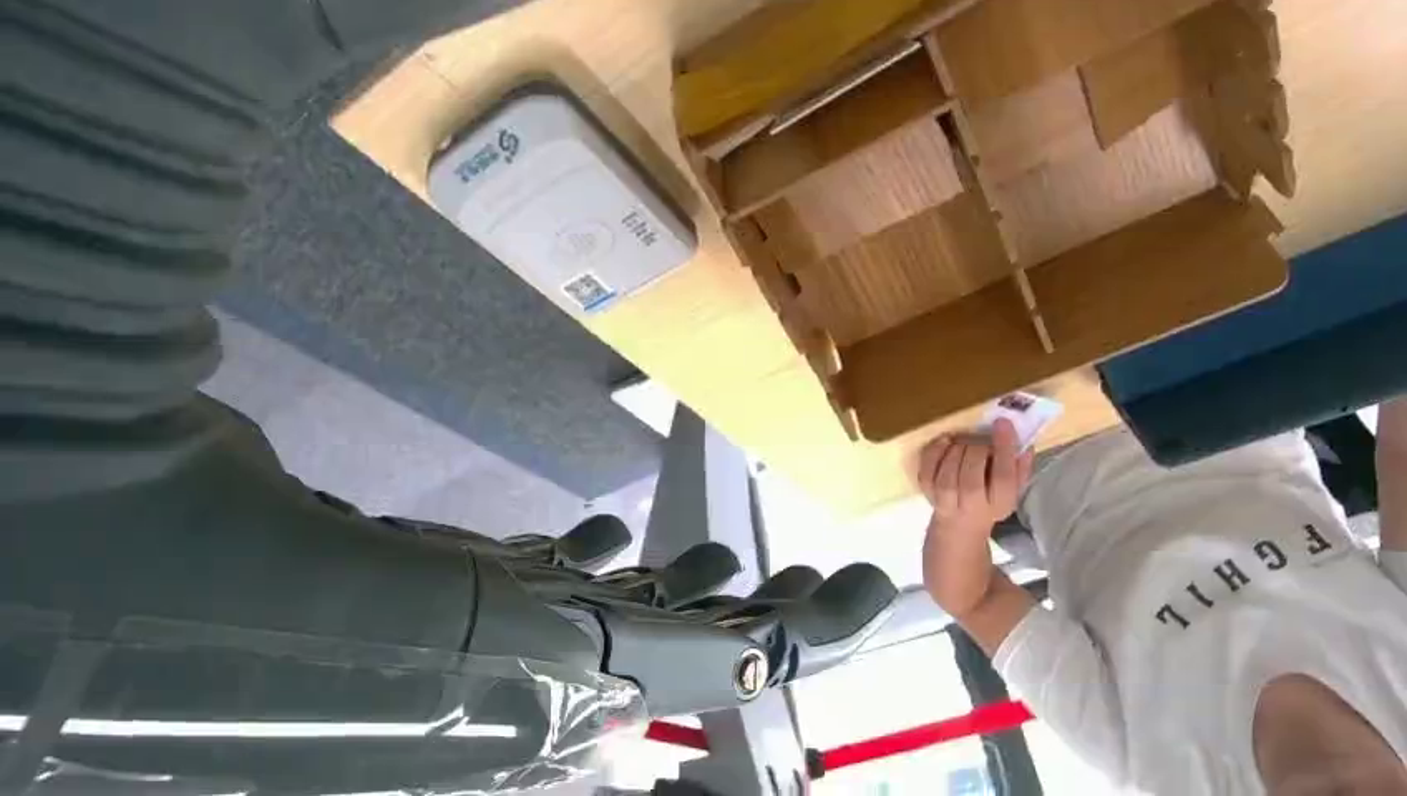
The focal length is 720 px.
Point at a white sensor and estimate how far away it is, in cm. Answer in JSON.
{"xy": [561, 204], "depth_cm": 34.9}
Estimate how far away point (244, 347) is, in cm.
157.3
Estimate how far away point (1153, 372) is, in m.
0.510
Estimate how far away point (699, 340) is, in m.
0.493
